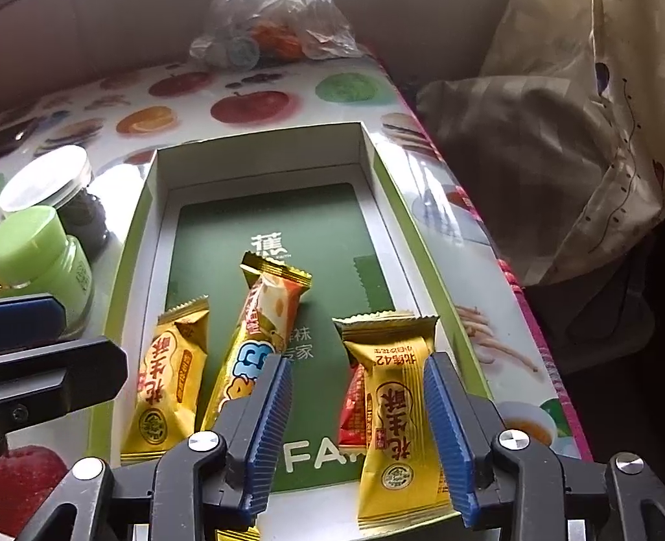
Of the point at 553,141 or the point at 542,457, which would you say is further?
the point at 553,141

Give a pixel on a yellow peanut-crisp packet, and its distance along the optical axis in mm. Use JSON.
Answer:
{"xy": [404, 423], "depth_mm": 132}

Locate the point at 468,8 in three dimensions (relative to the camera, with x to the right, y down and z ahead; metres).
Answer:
(0.224, -0.441, 0.540)

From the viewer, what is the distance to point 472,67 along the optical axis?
61.1 cm

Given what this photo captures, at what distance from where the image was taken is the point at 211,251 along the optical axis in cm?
23.1

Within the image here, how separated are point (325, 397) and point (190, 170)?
186 millimetres

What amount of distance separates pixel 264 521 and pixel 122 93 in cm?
53.9

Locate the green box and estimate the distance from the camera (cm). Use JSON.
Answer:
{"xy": [132, 235], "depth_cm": 20.1}

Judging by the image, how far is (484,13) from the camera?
54.5cm

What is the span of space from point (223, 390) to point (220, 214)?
13.9cm

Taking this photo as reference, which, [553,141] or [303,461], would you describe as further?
[553,141]

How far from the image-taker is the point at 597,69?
374mm

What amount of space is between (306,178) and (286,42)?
29.3cm

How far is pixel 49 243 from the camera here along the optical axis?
165mm

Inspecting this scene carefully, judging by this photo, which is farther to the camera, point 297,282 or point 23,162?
point 23,162

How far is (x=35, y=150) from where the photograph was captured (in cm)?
36.5

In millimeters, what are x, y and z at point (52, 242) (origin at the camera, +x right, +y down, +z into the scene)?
(-143, -13, 167)

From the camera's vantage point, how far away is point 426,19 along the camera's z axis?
554 mm

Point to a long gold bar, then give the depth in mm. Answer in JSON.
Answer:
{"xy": [255, 332], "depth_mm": 165}

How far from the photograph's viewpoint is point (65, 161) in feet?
0.694
